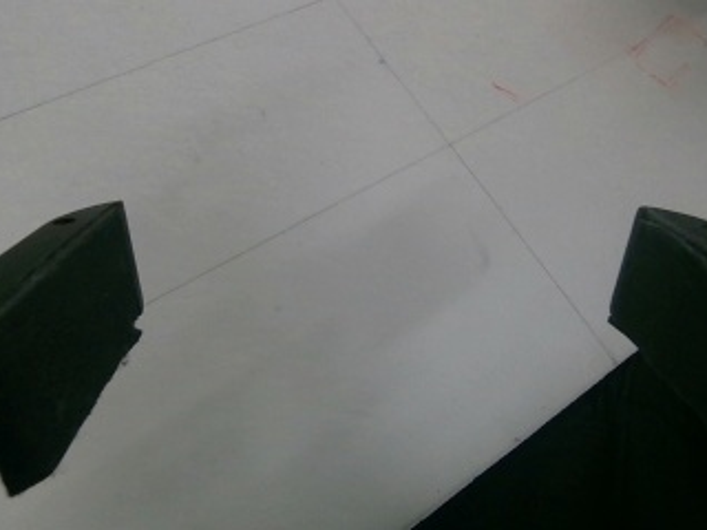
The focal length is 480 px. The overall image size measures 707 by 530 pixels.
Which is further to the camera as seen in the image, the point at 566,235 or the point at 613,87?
the point at 613,87

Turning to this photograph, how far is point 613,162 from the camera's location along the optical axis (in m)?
0.21

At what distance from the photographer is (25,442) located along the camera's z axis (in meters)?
0.06

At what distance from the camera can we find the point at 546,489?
0.515ft

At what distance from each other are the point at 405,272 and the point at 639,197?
11.1cm

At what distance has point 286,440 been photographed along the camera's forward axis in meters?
0.15

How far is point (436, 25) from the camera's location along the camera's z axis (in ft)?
0.73

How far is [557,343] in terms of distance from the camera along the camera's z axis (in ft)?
0.58

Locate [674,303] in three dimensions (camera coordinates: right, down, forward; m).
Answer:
(0.050, 0.006, 0.075)

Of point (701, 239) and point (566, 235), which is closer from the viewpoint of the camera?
point (701, 239)

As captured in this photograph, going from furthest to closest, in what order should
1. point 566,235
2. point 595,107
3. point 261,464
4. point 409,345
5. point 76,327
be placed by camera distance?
point 595,107, point 566,235, point 409,345, point 261,464, point 76,327

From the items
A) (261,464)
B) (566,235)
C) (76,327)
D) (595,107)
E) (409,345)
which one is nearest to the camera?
(76,327)

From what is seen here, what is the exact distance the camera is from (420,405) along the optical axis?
0.528 ft

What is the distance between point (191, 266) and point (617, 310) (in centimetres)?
13.1

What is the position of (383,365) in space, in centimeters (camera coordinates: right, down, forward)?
(1.0, 3.4, 16.4)

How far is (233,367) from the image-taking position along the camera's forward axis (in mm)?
156

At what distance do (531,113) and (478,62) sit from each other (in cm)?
3.4

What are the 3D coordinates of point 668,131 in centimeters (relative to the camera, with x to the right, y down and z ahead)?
(14.4, -6.1, 22.0)

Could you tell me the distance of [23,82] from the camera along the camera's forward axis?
18.1 centimetres

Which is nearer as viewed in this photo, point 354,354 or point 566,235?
point 354,354

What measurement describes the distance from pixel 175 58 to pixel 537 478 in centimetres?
20.9

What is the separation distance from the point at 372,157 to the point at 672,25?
0.18 metres

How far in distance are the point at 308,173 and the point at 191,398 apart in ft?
0.30
